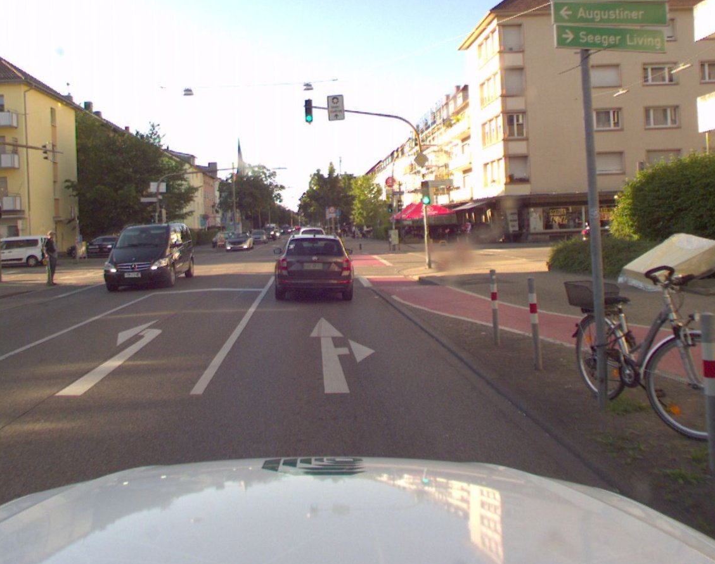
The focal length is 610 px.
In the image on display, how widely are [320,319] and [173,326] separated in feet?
8.20

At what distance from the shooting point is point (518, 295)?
498 inches

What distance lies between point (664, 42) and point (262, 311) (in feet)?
26.2

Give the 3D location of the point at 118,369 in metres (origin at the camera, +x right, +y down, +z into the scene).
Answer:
(-2.66, 0.95, 6.67)

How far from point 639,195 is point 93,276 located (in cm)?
1961

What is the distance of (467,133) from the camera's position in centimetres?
5142

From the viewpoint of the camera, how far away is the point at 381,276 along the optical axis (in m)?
19.8

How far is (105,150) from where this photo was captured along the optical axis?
44.7 meters

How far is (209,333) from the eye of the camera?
9.11m

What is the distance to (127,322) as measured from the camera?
33.9ft

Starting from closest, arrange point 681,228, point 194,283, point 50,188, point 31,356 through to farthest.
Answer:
point 31,356 < point 681,228 < point 194,283 < point 50,188

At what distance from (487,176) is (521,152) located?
469cm

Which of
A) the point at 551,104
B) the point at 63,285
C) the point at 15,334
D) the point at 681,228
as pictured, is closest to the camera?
the point at 15,334

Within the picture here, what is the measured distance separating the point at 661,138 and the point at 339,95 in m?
27.0

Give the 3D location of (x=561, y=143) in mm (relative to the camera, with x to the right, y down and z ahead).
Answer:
(12705, -8737, 39531)

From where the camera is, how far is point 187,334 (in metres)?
9.01

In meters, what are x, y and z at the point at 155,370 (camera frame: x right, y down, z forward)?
(-2.24, 0.95, 6.67)

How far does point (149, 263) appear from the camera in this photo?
1695 centimetres

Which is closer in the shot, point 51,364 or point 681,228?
point 51,364

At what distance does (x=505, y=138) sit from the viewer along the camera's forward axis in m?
39.2

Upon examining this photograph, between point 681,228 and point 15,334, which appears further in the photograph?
point 681,228

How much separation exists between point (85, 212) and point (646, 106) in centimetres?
4000

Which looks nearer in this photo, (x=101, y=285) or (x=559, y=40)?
(x=559, y=40)
